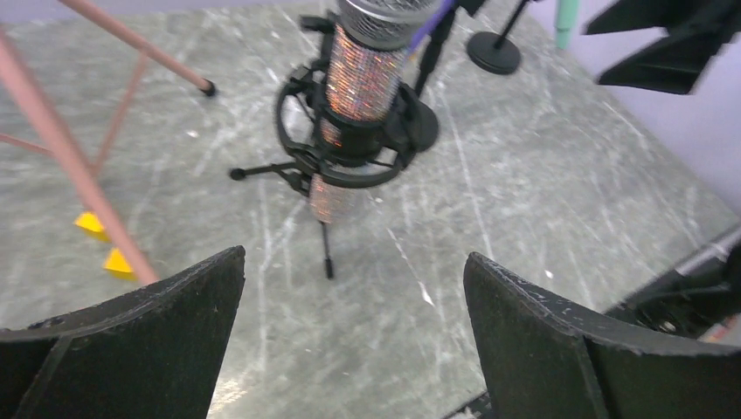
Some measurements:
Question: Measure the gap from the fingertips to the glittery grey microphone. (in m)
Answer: 0.104

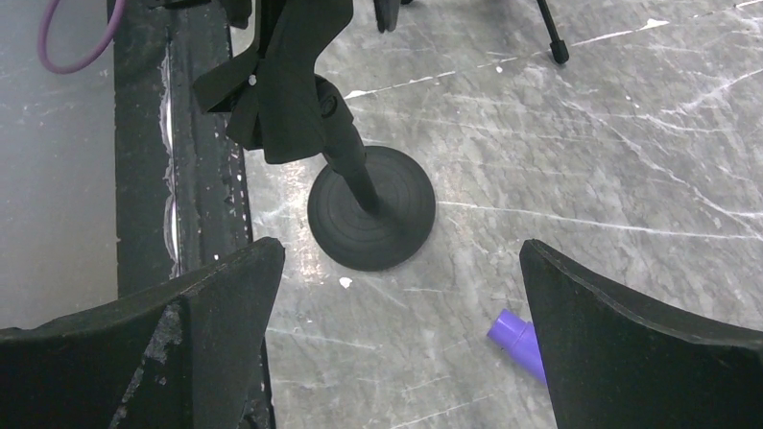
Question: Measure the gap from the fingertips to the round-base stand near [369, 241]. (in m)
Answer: 0.202

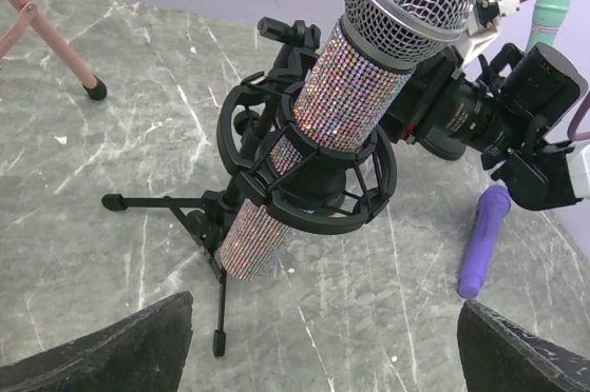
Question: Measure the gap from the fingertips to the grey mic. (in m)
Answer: 0.103

